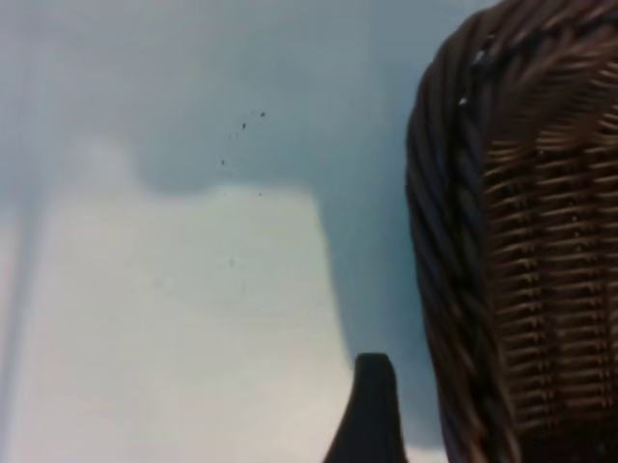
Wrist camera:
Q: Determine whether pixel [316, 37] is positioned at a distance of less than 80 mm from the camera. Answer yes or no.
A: No.
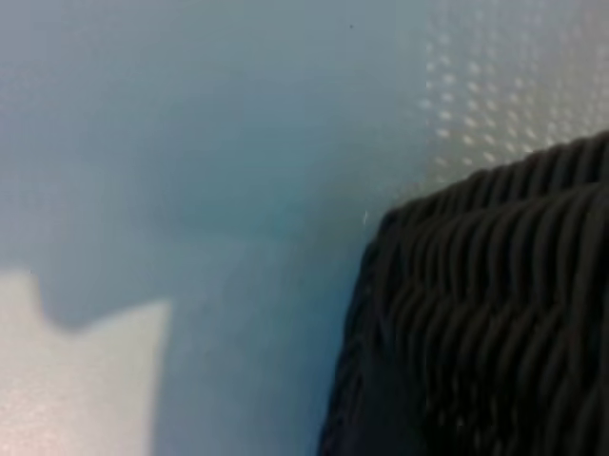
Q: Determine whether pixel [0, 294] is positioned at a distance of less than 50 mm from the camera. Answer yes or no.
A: No.
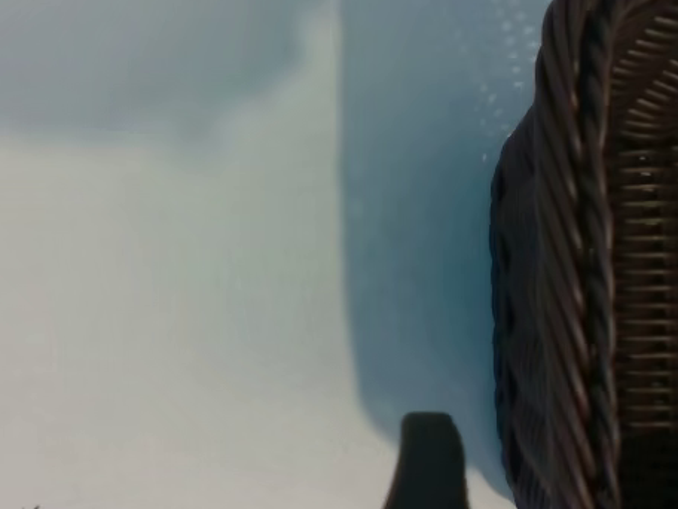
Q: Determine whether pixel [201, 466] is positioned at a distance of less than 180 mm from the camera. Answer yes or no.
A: No.
